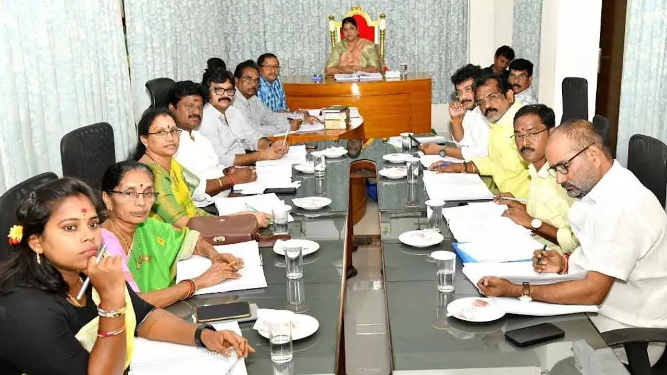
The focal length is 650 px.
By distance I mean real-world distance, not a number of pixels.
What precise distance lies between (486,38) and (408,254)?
630cm

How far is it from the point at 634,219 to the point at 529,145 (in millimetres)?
918

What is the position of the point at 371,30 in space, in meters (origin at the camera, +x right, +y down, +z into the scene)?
(0.44, -1.81, 7.49)

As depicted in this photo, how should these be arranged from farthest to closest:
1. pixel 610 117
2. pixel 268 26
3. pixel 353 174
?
1. pixel 268 26
2. pixel 610 117
3. pixel 353 174

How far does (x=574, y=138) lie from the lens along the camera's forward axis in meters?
1.96

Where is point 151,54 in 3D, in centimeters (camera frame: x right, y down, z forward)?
(-141, -104, 504)

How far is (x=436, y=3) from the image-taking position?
7.96 metres

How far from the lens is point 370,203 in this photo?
5410 mm

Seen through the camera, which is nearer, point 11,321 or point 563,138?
point 11,321

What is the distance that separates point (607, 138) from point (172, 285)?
72.3 inches

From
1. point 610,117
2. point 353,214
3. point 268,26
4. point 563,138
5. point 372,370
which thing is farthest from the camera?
point 268,26

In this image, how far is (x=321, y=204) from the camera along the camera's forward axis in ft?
9.18

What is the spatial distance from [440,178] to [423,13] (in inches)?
208

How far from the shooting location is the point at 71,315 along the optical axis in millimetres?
1503

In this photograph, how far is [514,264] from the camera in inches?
82.0

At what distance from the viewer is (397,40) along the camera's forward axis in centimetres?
806

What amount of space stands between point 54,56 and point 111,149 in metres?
0.74

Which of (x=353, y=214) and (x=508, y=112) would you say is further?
(x=353, y=214)

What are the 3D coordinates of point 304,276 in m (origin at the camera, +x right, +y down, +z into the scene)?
(-0.09, 0.29, 2.09)

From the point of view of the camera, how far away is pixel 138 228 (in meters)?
2.18

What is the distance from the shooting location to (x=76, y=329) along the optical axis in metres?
1.53

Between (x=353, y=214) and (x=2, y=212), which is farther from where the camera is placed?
(x=353, y=214)

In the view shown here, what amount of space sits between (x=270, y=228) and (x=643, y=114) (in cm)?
261
